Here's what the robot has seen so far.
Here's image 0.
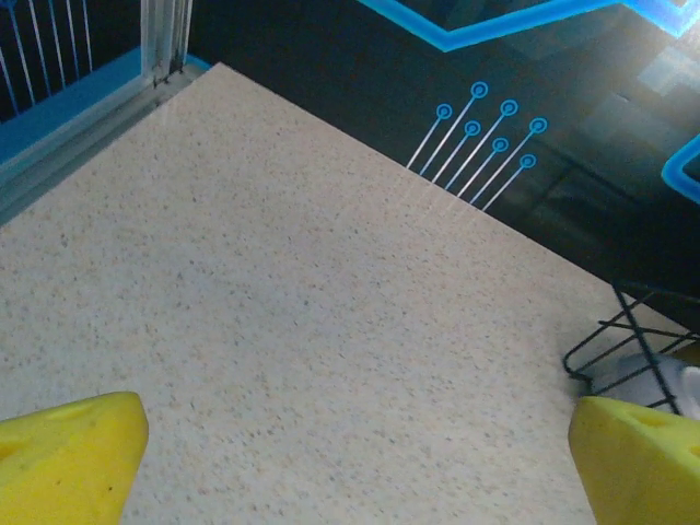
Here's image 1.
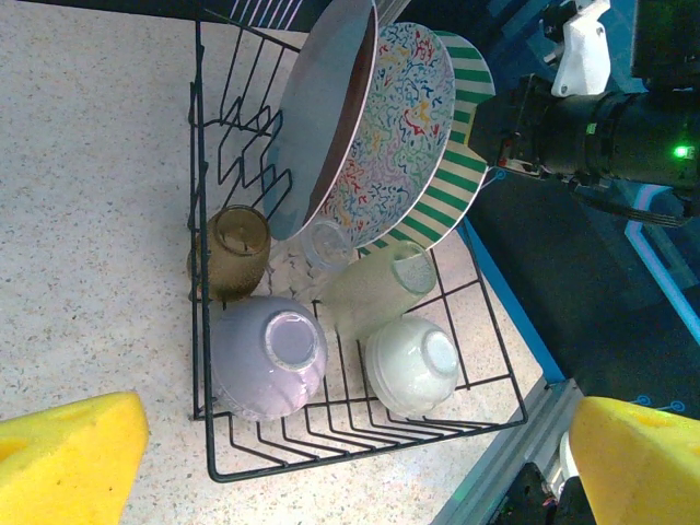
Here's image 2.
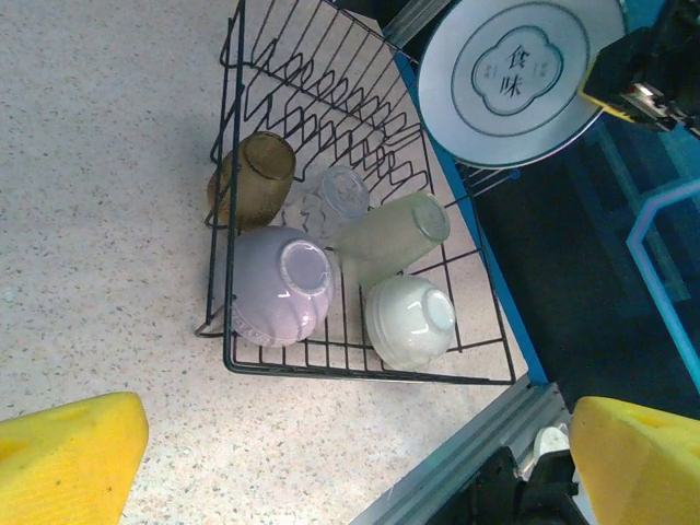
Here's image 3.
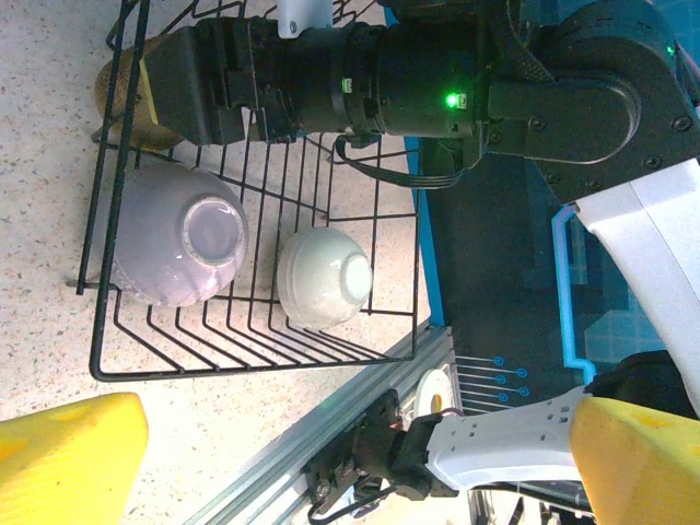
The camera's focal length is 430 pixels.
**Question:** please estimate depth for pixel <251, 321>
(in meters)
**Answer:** 0.435 m

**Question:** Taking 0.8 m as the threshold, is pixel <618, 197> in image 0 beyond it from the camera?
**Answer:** no

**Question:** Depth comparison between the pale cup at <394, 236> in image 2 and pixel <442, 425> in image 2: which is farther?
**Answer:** pixel <442, 425> in image 2

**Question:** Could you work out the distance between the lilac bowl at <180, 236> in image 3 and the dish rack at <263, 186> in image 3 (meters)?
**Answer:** 0.178 m

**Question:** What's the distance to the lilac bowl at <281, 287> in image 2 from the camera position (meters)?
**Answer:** 0.351 m

